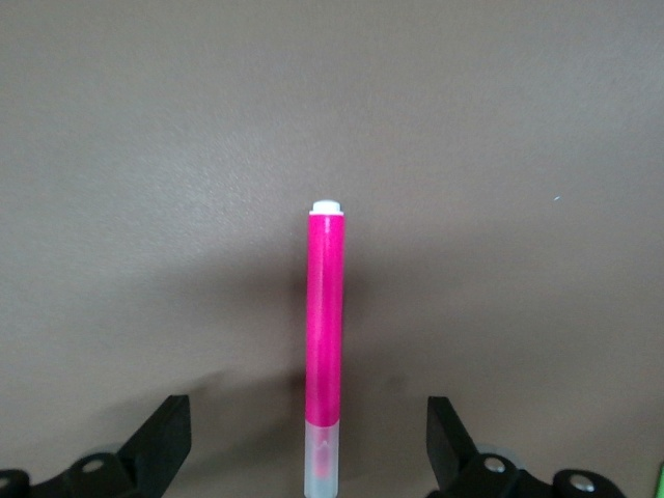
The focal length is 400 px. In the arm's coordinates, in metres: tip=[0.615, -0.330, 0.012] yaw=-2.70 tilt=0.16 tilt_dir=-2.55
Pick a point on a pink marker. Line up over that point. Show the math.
Pink marker: pixel (326, 217)
Where the gripper would land: (310, 405)
Gap right in the image ≈ 0.008 m
Gap up in the image ≈ 0.077 m
Image right, in the arm's axes = (cos(yaw), sin(yaw)) = (cos(-2.70), sin(-2.70)) = (-0.904, -0.427)
Image up, in the arm's axes = (-sin(yaw), cos(yaw)) = (0.427, -0.904)
Move = gap right × image right + gap up × image up = 0.008 × (-0.904, -0.427) + 0.077 × (0.427, -0.904) = (0.026, -0.073) m
Target = tip + move = (0.615, -0.330) + (0.026, -0.073) = (0.641, -0.403) m
Distance to move = √(0.026² + (-0.073)²) = 0.077 m
Lined up to begin with (within 0.02 m)? 0.077 ≥ 0.02, so no
